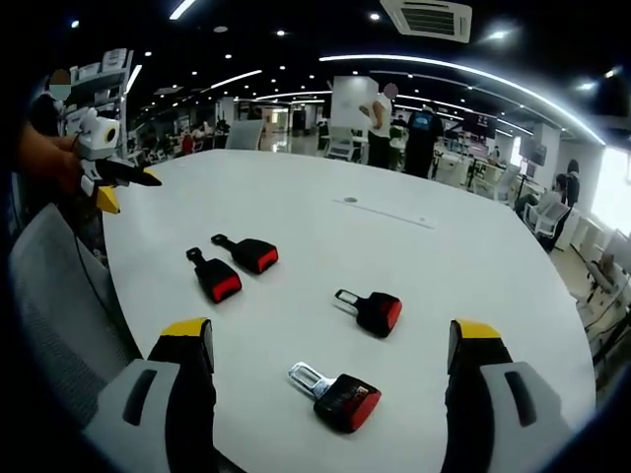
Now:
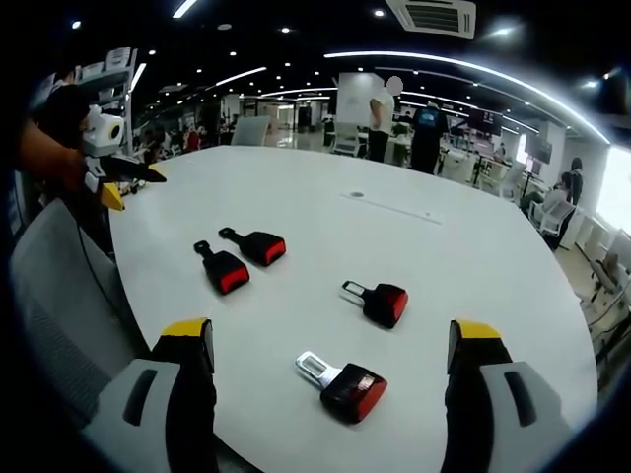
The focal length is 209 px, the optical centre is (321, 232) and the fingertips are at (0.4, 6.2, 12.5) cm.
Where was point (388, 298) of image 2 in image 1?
[382, 307]
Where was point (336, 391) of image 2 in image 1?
[329, 401]
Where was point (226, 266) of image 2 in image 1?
[218, 274]
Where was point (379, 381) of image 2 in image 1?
[373, 392]
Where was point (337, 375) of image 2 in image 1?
[331, 386]
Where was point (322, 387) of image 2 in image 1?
[316, 398]
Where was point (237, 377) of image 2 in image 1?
[232, 385]
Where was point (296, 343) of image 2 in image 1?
[289, 353]
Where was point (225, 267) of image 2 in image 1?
[217, 275]
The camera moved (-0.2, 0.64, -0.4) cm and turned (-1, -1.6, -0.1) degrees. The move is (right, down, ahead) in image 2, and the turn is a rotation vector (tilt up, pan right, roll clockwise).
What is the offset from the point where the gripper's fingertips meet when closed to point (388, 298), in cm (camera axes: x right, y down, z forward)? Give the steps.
Match in image 1: (382, 307)
Lens distortion: small
With the camera's turn undone = (382, 307) rotated by (1, 1.6, 0.1) degrees = (388, 304)
Shift in y = 304 - 298 = 6 px, too small to triangulate
Depth: about 24.8 cm
Right of the camera: about 8.5 cm
Down from the camera: about 8.4 cm
From the fingertips = (right, down, depth) - fingertips = (8.5, 8.4, 24.8) - (0.4, 6.2, 12.5) = (8.1, 2.2, 12.3) cm
Would closing now pinch that exact spot? no
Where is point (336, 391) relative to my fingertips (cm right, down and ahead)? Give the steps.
Match in image 1: (329, 401)
Lens distortion: too large to triangulate
Depth: about 14.5 cm
Right of the camera: about 1.2 cm
Down from the camera: about 14.0 cm
From the fingertips = (right, down, depth) - fingertips = (1.2, 14.0, 14.5) - (0.4, 6.2, 12.5) = (0.8, 7.8, 2.0) cm
Would closing now pinch that exact spot? no
